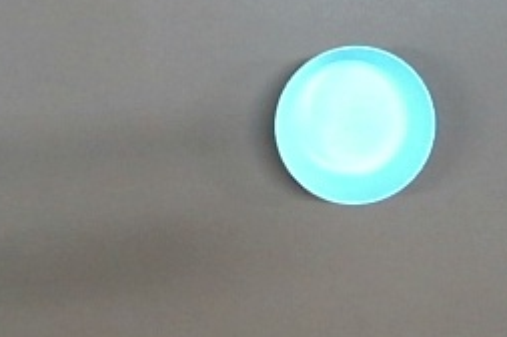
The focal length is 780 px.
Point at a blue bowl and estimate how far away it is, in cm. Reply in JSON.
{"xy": [351, 125], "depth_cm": 61.1}
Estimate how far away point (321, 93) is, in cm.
60.7
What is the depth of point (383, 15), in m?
0.609
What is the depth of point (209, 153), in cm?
62.8
